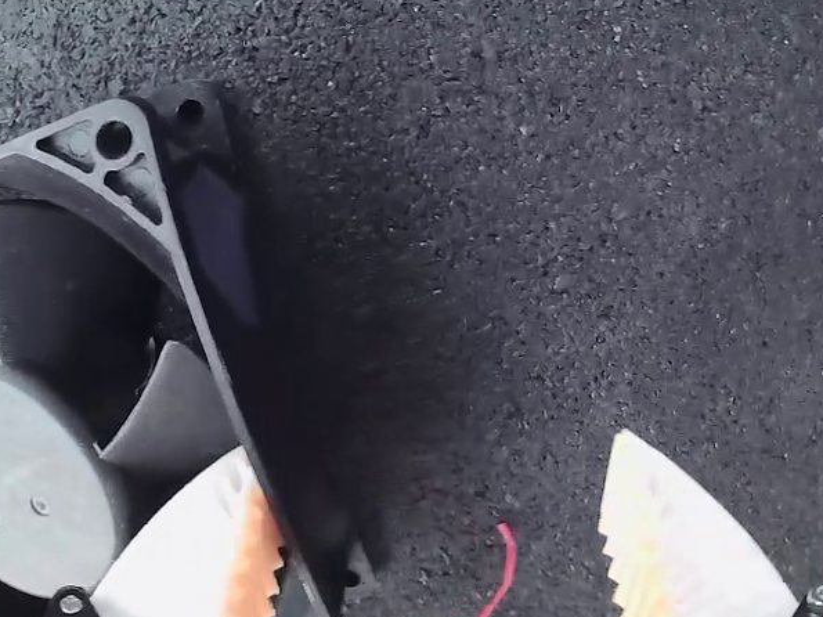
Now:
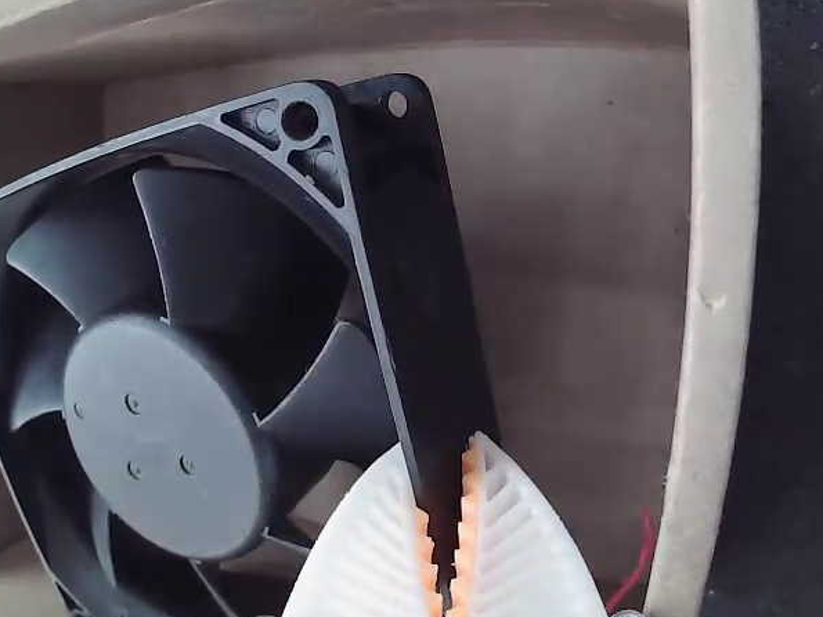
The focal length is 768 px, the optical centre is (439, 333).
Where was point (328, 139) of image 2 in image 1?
moved
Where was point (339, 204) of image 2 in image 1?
moved
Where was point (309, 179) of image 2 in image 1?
moved
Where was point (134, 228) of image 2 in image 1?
out of view
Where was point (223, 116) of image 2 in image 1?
moved
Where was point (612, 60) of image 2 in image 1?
out of view
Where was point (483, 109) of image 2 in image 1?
out of view
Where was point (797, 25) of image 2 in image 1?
out of view
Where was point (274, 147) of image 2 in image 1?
moved
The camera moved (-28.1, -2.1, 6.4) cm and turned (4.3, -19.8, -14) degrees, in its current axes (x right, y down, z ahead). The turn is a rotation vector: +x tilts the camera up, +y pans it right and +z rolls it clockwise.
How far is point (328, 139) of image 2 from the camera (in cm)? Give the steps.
Match in image 1: it moved, so can't triangulate
Estimated depth ≈ 11.0 cm
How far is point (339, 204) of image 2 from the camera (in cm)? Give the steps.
Match in image 1: it moved, so can't triangulate
Estimated depth ≈ 11.2 cm
